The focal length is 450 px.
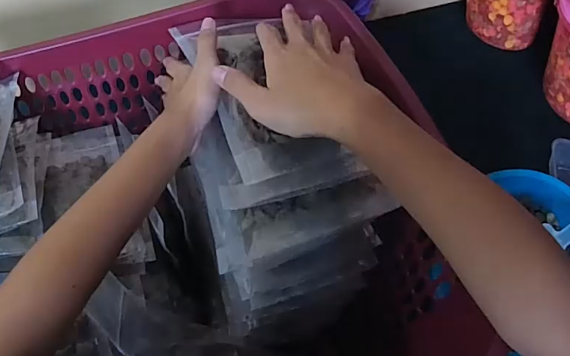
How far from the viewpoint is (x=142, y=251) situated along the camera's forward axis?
1.353ft

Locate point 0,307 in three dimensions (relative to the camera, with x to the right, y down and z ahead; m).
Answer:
(-0.147, 0.077, 0.202)

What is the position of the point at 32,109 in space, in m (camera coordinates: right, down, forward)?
(-0.284, -0.073, 0.448)

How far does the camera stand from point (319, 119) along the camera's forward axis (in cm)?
26.7

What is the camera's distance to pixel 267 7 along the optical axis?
1.423ft

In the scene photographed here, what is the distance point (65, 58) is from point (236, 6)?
18.9 centimetres

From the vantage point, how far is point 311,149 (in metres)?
0.33

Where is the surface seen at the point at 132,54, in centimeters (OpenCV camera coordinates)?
(-16.0, -13.1, 44.5)

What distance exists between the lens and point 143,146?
0.30 meters

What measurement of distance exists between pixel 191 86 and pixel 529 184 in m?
0.37

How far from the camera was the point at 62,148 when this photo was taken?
1.513 feet

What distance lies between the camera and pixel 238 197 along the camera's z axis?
0.31 metres

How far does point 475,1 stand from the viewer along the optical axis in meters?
0.80

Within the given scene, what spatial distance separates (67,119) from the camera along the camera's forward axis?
0.48 meters
